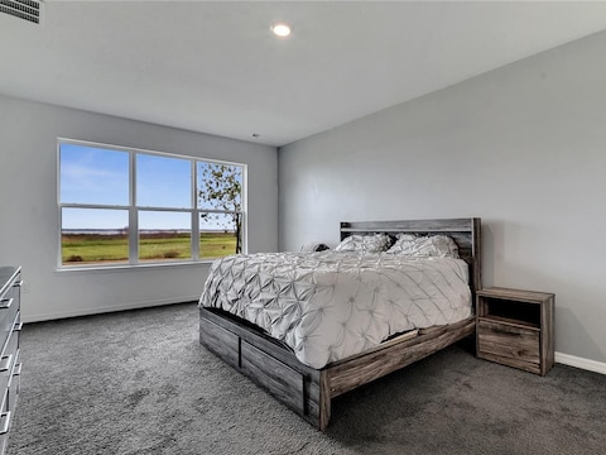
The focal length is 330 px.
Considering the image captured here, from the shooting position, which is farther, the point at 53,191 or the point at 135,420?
the point at 53,191

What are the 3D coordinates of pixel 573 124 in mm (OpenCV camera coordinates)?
(2195, -833, 2474)

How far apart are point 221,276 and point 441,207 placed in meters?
2.34

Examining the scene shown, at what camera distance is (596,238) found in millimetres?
2350

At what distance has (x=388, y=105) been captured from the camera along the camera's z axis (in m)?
4.00

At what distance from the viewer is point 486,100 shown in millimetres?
3047

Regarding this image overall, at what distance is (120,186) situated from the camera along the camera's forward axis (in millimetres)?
4879

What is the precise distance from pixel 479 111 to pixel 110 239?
190 inches

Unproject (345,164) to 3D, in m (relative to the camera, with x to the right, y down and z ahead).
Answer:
(0.63, -0.90, 4.74)

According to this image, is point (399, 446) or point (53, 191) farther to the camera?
point (53, 191)

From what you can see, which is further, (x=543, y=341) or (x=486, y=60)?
(x=486, y=60)

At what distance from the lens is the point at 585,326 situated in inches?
95.0

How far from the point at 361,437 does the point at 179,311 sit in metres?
3.53

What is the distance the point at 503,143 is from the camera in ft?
9.60

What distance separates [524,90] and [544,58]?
27cm

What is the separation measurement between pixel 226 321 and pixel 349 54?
8.12 ft

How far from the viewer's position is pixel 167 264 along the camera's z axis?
5090 mm

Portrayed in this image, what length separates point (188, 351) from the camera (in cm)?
312

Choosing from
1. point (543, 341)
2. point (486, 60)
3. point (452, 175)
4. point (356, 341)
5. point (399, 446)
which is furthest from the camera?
point (452, 175)

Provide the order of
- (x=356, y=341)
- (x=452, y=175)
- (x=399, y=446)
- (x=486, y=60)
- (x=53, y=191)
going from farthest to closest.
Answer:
(x=53, y=191) → (x=452, y=175) → (x=486, y=60) → (x=356, y=341) → (x=399, y=446)

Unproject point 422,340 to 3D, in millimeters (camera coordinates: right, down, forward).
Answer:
(876, 820, 2336)

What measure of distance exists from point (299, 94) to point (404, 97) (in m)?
1.20

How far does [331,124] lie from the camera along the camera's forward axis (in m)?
4.81
